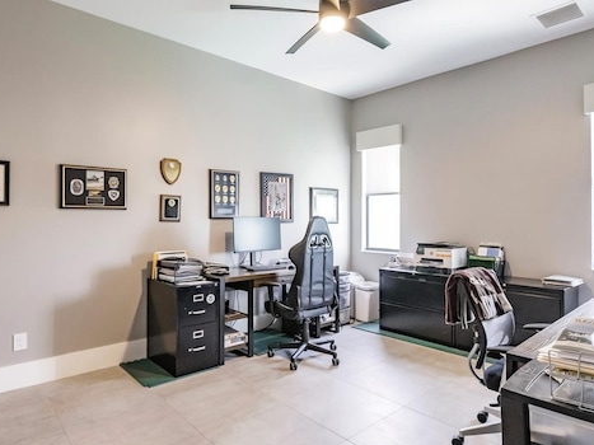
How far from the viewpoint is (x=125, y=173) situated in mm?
3566

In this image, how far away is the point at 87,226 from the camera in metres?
3.39

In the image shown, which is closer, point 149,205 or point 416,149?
point 149,205

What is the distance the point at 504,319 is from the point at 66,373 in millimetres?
3361

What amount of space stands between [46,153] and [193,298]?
167 cm

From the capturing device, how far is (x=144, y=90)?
12.1 feet

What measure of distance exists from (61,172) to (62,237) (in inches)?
21.1

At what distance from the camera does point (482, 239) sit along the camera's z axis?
4250 millimetres

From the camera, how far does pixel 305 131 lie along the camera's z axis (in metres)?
5.05

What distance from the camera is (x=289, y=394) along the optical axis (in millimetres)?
2905

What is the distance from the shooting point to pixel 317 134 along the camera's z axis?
519 cm

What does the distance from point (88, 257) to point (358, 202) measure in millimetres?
3516

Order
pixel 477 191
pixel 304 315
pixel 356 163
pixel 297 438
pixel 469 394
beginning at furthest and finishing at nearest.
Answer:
pixel 356 163 > pixel 477 191 > pixel 304 315 > pixel 469 394 > pixel 297 438

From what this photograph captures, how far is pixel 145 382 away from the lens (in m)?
3.15

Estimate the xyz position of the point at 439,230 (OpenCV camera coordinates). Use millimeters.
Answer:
(1725, 100, 4641)

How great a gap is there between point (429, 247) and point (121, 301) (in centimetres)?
317

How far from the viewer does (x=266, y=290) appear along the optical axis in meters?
4.61

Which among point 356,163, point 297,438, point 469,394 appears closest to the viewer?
point 297,438

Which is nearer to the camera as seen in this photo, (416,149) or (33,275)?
(33,275)

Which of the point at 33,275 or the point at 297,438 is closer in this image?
the point at 297,438

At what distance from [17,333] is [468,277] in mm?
3307

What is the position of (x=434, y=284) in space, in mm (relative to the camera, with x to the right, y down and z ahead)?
(1461, 654, 4081)

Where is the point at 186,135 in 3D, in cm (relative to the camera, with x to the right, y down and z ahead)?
(-112, -89, 397)
